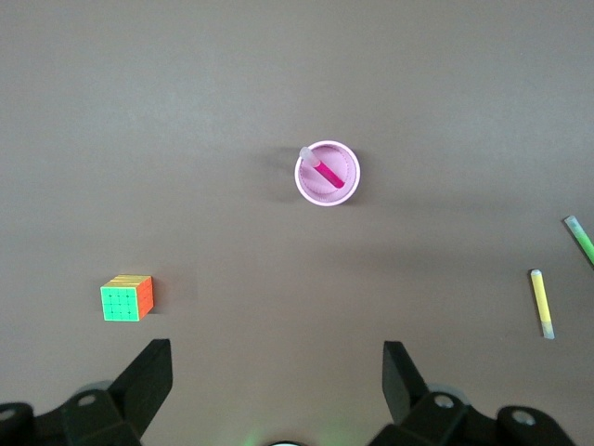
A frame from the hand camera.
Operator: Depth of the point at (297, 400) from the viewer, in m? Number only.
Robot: 0.673
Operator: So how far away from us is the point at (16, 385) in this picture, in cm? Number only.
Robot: 68.0
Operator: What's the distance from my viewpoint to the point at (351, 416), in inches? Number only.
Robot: 26.7
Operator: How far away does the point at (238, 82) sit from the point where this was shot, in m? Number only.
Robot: 0.562
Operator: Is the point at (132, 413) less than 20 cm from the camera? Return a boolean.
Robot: True
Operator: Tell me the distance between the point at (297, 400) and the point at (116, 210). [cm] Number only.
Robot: 47.3
